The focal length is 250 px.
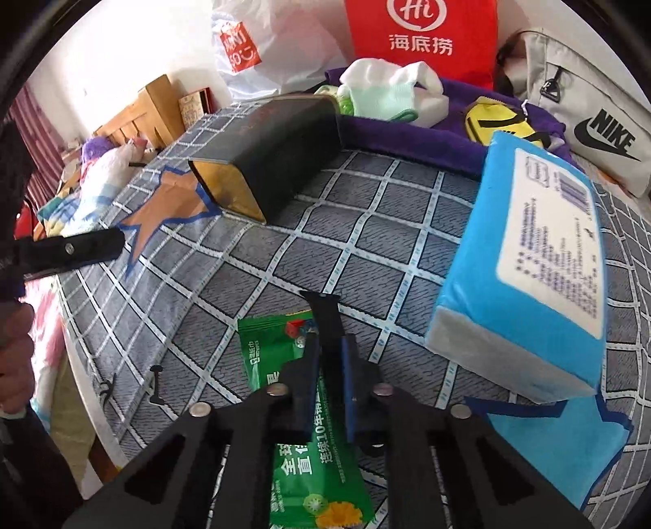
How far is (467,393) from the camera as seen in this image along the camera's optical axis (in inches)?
4.19

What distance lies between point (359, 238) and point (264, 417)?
13.0 centimetres

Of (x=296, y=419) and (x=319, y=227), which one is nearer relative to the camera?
(x=296, y=419)

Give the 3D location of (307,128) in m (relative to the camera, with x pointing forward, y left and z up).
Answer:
(0.173, 0.018, 0.117)

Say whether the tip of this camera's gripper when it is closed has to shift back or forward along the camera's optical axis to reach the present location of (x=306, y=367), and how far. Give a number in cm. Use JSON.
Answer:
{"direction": "back", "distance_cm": 3.5}

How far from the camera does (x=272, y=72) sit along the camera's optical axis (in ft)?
0.994

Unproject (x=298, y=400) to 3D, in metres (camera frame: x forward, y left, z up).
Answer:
(0.076, 0.011, -0.041)

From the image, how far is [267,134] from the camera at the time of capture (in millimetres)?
154

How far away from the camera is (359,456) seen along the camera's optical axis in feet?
0.330

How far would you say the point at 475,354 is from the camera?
0.301 ft

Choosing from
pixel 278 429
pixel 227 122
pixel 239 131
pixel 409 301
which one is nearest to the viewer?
pixel 278 429

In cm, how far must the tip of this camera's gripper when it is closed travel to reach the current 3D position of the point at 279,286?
5.5

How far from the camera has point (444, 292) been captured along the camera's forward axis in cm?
8.5

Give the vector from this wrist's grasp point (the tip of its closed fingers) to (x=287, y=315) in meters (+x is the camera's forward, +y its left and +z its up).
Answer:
(0.013, 0.026, 0.014)

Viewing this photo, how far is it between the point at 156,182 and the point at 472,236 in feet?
1.268

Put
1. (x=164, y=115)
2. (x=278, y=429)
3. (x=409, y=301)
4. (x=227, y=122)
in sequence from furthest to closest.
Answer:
(x=164, y=115)
(x=227, y=122)
(x=409, y=301)
(x=278, y=429)

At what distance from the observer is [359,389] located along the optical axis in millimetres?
80

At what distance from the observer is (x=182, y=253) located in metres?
0.193

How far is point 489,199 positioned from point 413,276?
66 mm

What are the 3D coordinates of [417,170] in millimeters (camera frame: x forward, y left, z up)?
(196, -76, 94)

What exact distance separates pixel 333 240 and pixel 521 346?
0.132 metres

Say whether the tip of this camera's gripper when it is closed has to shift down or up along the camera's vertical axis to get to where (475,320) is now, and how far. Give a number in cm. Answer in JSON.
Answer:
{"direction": "up", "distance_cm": 2.2}

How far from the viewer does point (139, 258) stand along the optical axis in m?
0.203

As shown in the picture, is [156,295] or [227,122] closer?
[156,295]

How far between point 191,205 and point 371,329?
0.723ft

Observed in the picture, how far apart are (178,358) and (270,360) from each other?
73 mm

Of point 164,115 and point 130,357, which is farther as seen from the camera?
point 164,115
